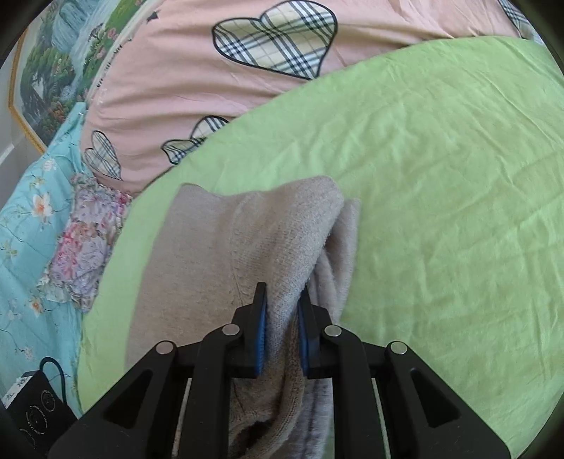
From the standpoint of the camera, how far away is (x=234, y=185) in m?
0.30

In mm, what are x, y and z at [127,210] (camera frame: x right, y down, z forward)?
(-516, -66, 598)

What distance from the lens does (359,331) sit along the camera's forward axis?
118mm

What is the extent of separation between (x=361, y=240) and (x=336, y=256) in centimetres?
2.9

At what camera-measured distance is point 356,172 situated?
194 millimetres

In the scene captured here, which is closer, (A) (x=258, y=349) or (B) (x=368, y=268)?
(A) (x=258, y=349)

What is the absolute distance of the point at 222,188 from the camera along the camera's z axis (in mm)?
309

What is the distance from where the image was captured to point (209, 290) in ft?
0.48

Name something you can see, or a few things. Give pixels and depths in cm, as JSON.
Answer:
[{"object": "green sheet", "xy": [440, 176], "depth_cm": 13.2}]

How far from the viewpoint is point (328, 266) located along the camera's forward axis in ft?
0.44

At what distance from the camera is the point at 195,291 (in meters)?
0.15

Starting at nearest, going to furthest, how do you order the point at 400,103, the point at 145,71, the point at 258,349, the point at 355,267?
the point at 258,349 → the point at 355,267 → the point at 400,103 → the point at 145,71

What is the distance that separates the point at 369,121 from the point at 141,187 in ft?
2.04

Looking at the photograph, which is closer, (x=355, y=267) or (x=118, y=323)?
(x=355, y=267)

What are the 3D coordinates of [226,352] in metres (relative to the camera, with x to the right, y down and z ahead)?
(-0.017, 0.040, 0.060)

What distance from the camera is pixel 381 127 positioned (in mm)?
194

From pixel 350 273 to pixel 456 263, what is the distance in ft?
0.25

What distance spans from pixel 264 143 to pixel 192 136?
0.22 meters
